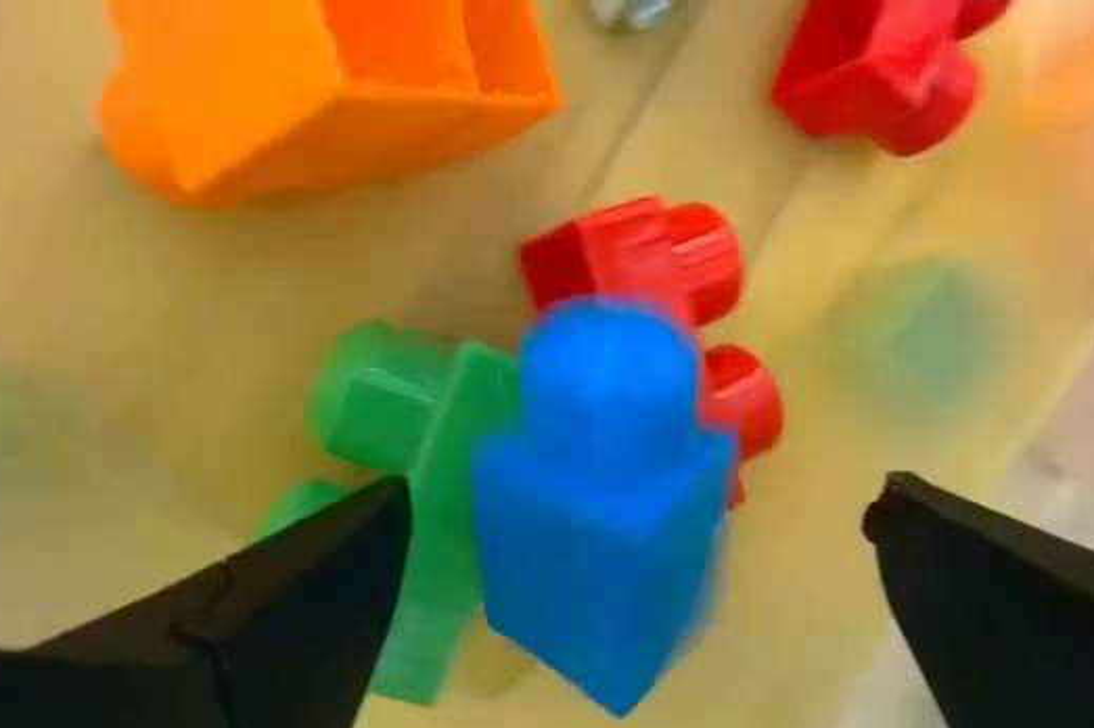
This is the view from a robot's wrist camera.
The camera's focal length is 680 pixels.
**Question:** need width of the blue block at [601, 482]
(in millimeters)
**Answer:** It's about 39 mm across.

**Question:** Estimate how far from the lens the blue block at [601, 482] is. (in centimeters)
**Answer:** Maybe 9.5 cm.

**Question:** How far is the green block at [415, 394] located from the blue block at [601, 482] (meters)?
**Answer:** About 0.039 m, straight-line.

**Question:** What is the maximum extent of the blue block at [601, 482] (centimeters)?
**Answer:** That's around 6.0 cm.

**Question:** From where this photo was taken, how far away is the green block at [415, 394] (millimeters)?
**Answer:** 115 mm from the camera.

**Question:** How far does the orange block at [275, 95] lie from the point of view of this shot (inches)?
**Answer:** 3.6 in or so.

